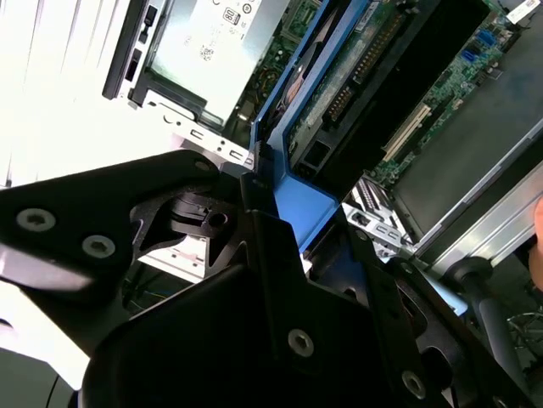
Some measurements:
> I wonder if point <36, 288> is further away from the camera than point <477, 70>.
No.
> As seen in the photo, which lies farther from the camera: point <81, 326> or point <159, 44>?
Point <159, 44>.
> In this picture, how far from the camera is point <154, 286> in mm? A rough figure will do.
1653 mm.
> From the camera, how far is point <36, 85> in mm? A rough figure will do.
435 mm.
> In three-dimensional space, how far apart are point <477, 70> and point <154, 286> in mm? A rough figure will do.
1601 mm.
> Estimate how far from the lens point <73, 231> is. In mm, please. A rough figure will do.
67 mm.
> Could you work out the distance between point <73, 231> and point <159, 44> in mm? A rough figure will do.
243 mm.
